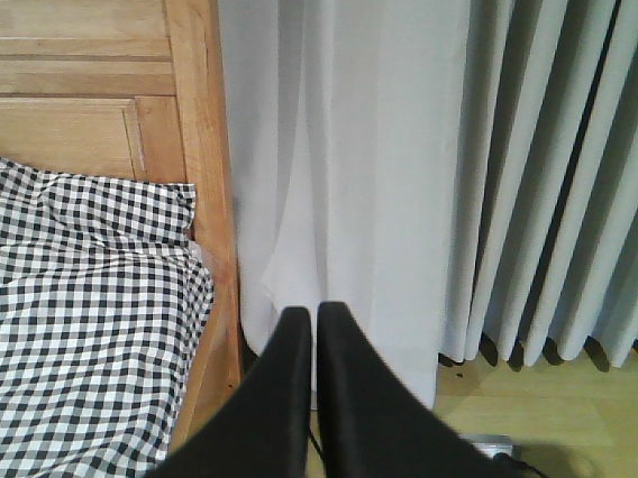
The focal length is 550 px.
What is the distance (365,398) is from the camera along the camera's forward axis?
0.08 m

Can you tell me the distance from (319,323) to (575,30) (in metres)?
1.05

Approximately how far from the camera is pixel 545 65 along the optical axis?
3.230 feet

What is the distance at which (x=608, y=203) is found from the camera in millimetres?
1155

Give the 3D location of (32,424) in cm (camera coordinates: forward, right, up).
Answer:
(59.6, -30.0, -19.4)

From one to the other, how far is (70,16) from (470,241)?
2.754 feet

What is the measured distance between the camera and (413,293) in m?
1.08

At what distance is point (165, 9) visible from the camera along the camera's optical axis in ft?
2.50

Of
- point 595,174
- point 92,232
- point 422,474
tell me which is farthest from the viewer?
point 595,174

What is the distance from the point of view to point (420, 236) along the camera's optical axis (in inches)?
40.67

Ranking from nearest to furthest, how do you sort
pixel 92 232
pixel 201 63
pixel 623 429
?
pixel 201 63
pixel 92 232
pixel 623 429

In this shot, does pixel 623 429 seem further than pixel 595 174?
Yes

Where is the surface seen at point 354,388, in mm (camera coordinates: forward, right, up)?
(86, 5, -22)

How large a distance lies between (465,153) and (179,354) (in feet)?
2.17

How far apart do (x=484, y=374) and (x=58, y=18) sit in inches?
45.95

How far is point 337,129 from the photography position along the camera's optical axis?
0.91 meters

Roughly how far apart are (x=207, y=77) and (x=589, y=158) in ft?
2.39

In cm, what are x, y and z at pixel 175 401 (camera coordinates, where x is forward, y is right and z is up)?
(68.2, -17.1, -19.4)

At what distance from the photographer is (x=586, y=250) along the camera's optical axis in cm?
123.2

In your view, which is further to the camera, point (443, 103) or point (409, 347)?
point (409, 347)

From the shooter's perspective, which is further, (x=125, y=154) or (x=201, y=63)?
(x=125, y=154)

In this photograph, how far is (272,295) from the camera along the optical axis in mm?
1076

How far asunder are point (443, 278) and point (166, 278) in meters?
0.53
